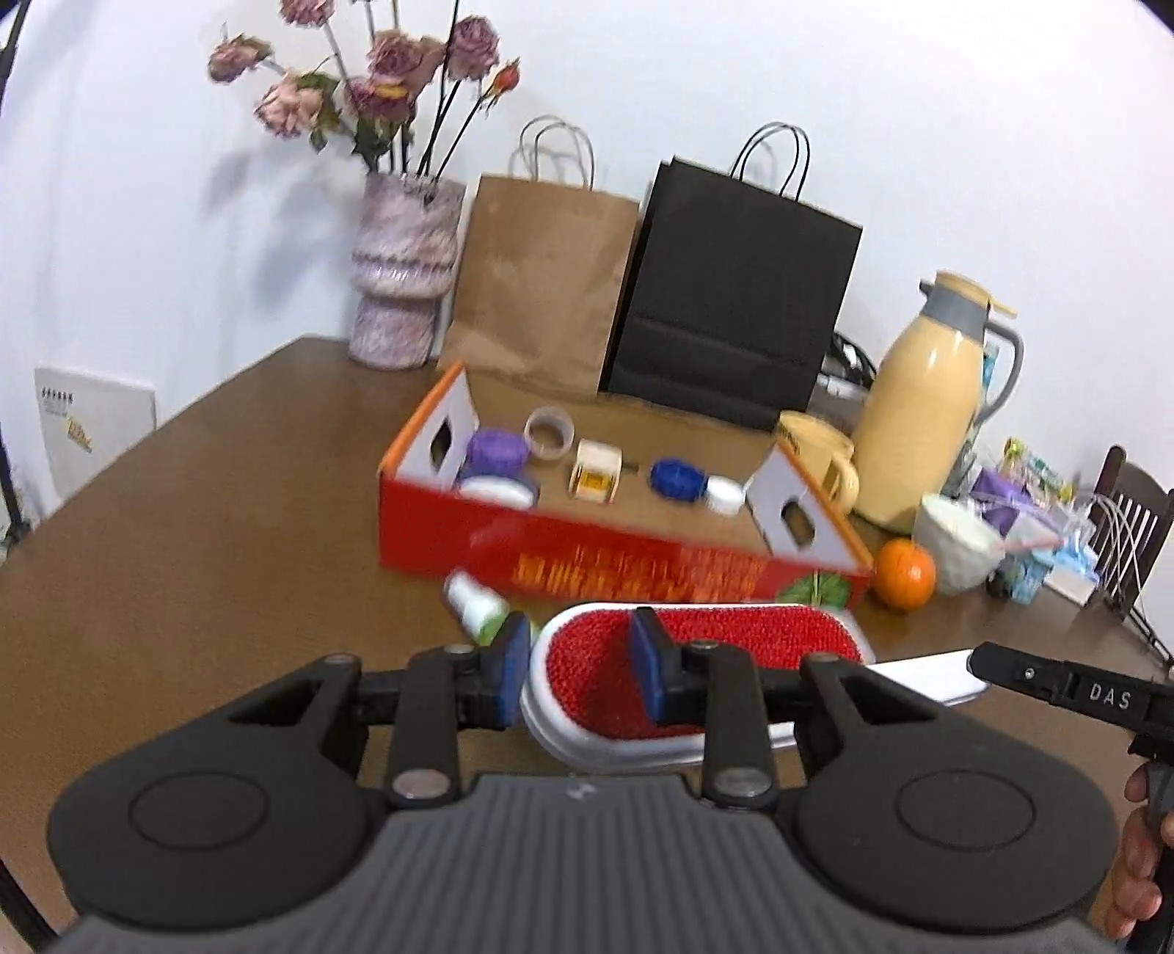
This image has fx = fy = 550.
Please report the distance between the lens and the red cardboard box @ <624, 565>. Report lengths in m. Somewhere near 0.329 m.
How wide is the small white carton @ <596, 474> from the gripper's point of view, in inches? About 1.6 in.
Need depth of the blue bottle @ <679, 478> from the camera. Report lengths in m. The blue bottle @ <679, 478> sits about 0.519 m away.
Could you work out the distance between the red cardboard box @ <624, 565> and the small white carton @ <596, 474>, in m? About 0.151 m, straight-line.
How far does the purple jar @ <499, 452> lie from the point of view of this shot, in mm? Roughly 466 mm.
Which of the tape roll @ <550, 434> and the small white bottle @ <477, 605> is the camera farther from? The tape roll, by depth.
